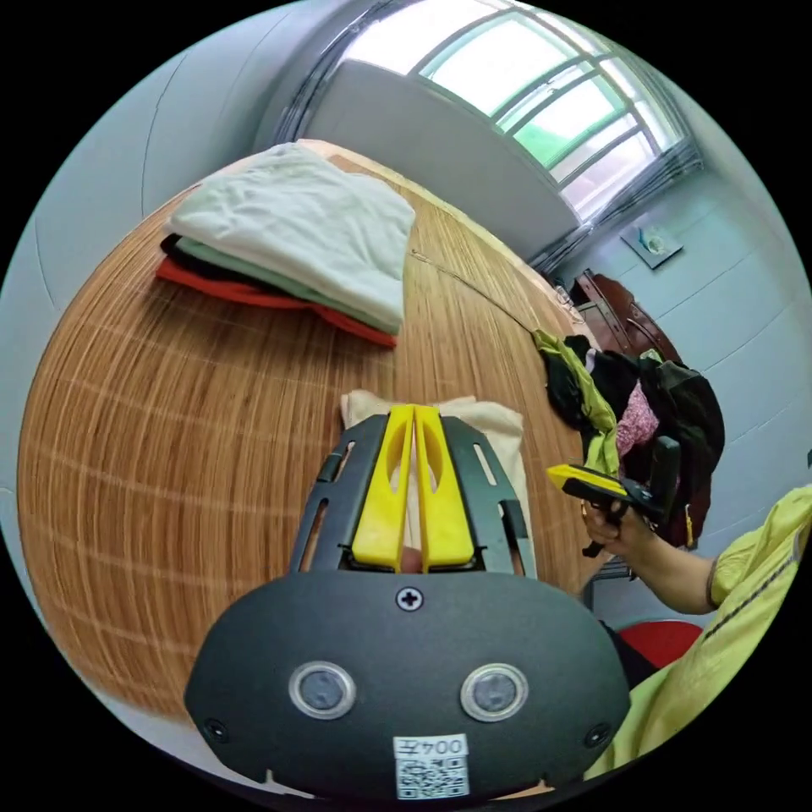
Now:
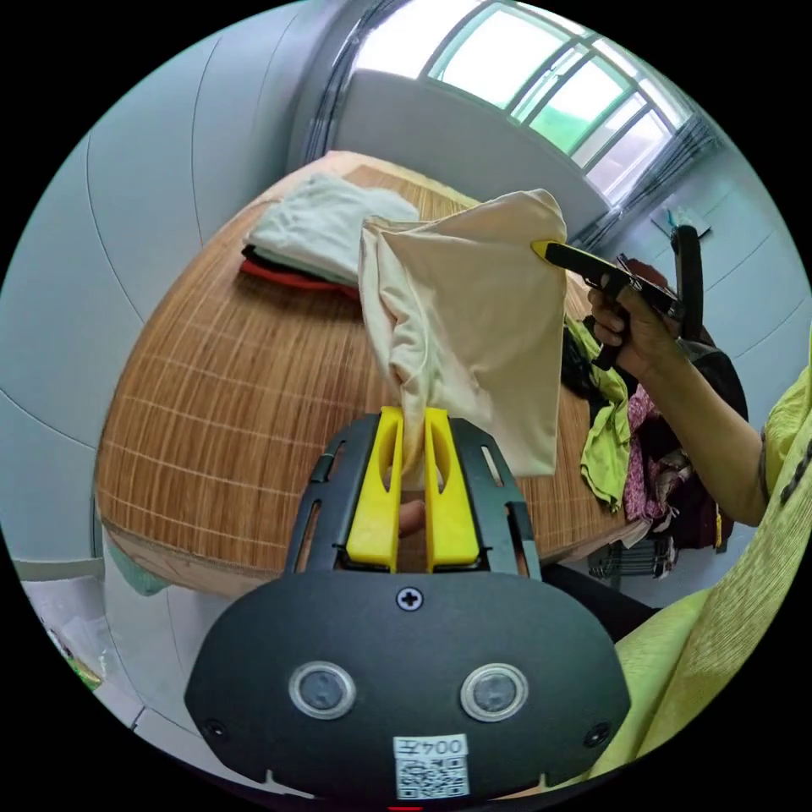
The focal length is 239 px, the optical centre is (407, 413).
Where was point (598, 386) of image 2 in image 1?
[588, 416]
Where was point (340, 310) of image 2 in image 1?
[312, 345]
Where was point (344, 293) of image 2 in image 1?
[319, 316]
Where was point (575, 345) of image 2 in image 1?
[571, 375]
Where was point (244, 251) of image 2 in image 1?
[163, 245]
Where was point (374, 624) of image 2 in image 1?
on the gripper
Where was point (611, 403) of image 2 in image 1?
[601, 433]
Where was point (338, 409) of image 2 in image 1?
hidden
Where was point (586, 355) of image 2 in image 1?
[580, 385]
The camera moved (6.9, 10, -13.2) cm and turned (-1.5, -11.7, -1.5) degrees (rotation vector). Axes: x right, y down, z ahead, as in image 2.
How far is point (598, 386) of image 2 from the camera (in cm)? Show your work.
Match in image 1: (588, 416)
Lens distortion: too large to triangulate
Estimated depth: about 64.7 cm
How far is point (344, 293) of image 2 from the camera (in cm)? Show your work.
Match in image 1: (319, 316)
Lens distortion: too large to triangulate
Estimated depth: about 42.0 cm
